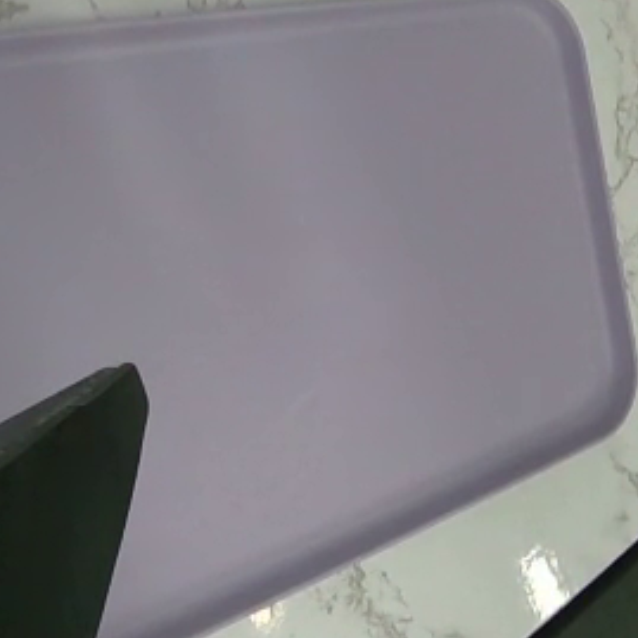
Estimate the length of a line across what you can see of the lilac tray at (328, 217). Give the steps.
True size ≈ 22.2 cm
Edge pixels: (206, 16), (352, 558)
Apparent size = √((352 - 206)² + (558 - 16)²) = 561 px
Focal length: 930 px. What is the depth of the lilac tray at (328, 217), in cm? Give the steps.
Depth = focal length × true size / apparent size = 930 × 22.2 / 561 = 36.8 cm
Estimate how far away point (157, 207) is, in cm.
33.8
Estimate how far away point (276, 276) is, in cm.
36.6
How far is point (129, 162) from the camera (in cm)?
33.3
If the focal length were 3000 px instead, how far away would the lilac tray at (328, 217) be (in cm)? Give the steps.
Depth = focal length × true size / apparent size = 3000 × 22.2 / 561 = 118.7 cm
